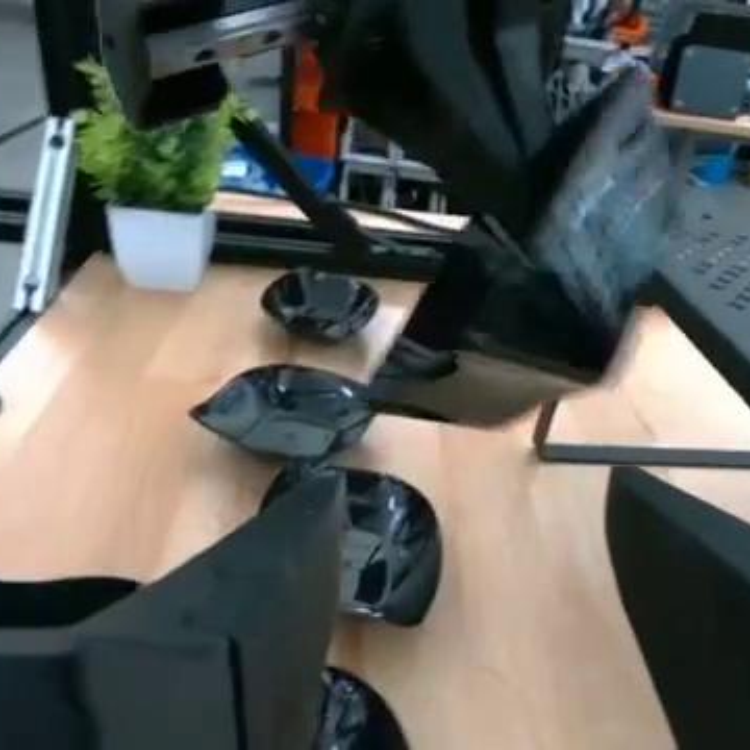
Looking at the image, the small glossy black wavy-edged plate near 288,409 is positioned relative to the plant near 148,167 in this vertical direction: down.
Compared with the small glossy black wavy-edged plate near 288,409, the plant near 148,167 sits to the left in the photo.
